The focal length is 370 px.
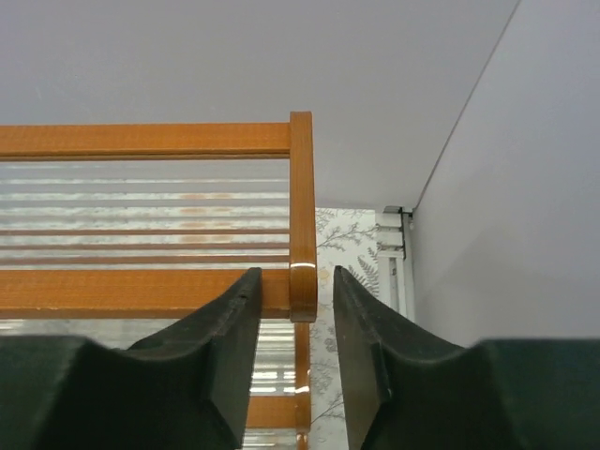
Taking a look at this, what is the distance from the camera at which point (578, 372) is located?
3.2cm

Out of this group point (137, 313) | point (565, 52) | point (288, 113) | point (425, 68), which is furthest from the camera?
point (288, 113)

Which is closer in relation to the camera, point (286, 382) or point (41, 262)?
point (41, 262)

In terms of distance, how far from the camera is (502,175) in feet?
0.909

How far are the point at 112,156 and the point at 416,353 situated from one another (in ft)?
0.587

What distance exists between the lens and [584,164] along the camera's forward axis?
193 millimetres

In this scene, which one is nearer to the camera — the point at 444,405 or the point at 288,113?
the point at 444,405

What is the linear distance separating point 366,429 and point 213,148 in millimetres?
150

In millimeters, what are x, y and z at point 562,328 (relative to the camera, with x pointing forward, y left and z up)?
(205, -147, -56)

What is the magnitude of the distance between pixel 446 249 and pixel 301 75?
0.228m

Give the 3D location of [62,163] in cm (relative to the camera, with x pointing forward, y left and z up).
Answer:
(19.3, 12.6, 3.5)

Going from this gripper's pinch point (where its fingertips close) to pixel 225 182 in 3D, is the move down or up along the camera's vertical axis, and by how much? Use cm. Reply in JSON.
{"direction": "up", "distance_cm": 4.5}

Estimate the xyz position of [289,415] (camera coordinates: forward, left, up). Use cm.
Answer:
(24.9, 0.8, -12.7)

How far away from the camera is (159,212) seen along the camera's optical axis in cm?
19.8

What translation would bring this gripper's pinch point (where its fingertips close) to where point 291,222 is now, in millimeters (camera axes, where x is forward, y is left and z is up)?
(6, 3, 22)

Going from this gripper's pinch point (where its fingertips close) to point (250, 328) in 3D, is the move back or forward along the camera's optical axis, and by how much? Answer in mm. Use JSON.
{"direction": "back", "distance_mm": 29}

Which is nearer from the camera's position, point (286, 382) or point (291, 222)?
point (291, 222)

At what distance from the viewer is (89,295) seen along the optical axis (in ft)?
0.489

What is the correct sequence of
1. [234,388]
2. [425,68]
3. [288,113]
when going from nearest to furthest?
[234,388]
[425,68]
[288,113]

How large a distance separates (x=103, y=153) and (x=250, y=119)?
218 mm

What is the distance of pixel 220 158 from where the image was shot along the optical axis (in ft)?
0.628

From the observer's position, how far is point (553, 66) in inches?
8.75

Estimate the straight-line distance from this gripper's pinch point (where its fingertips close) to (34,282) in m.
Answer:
0.110

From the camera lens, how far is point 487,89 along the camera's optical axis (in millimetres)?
308

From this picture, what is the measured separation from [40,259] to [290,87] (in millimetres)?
250

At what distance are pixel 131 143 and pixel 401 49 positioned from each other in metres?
0.231

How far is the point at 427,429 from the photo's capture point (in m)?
0.051
